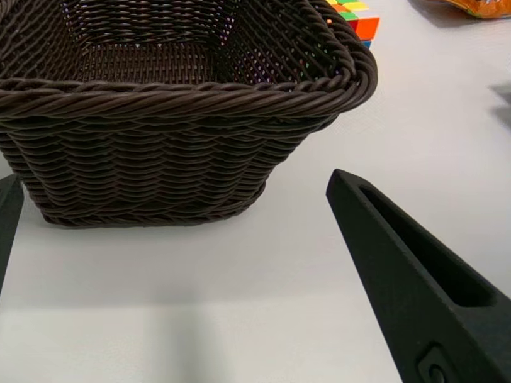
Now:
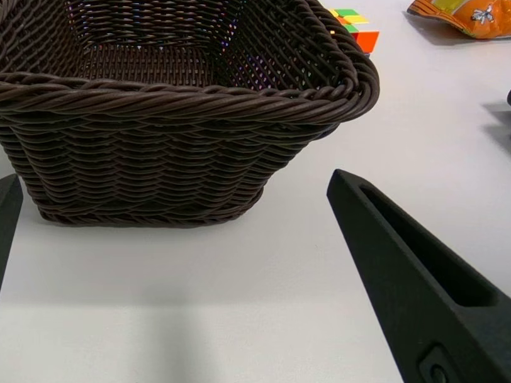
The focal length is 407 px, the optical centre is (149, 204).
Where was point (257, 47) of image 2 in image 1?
[255, 40]
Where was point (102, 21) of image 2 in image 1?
[100, 21]
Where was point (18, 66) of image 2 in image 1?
[15, 71]
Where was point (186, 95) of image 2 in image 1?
[179, 93]
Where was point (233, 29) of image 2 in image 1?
[231, 23]
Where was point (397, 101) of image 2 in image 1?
[402, 87]
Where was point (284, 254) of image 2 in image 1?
[289, 248]
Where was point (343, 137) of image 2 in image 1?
[347, 125]
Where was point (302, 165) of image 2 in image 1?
[305, 156]
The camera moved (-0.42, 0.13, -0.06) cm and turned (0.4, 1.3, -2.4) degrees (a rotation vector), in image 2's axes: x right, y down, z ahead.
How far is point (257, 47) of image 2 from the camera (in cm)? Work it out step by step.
In image 1: (255, 40)
Lens distortion: small
With the camera's turn undone = (255, 40) rotated by (-0.4, -1.3, 2.4) degrees = (252, 49)
Shift in x = 252 - 257 = -5 px, too small to triangulate
Estimated depth ≈ 29.2 cm
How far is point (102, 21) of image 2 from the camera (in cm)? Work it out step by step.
In image 1: (100, 21)
Lens distortion: small
With the camera's turn undone = (100, 21) rotated by (-0.4, -1.3, 2.4) degrees = (98, 22)
Shift in x = 98 - 102 = -4 px, too small to triangulate
Estimated depth ≈ 40.2 cm
